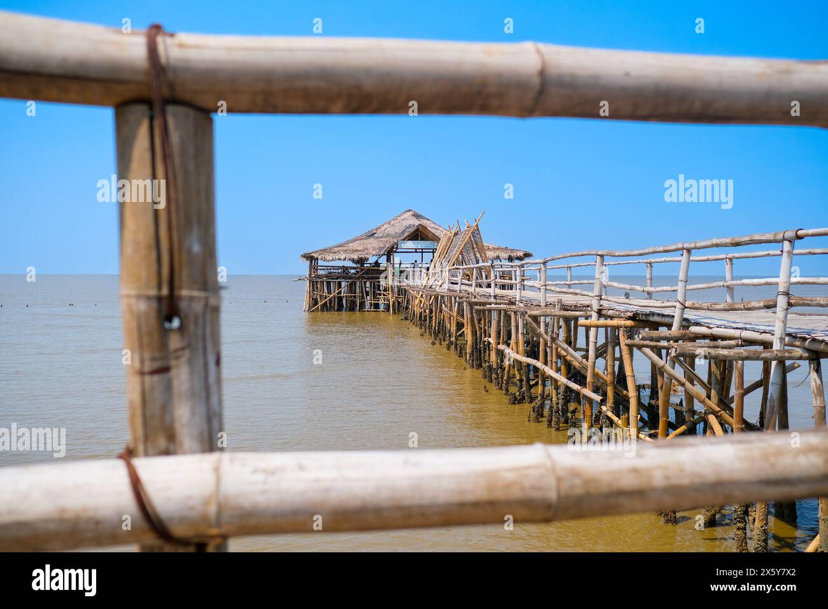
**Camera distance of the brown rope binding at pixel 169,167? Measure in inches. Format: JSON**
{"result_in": 25.4}

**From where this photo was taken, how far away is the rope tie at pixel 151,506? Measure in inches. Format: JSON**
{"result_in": 24.1}

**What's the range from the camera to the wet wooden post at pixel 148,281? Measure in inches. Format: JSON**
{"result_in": 25.5}

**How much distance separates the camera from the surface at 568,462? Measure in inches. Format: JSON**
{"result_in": 25.3}

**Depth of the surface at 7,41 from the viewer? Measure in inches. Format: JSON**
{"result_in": 23.9}

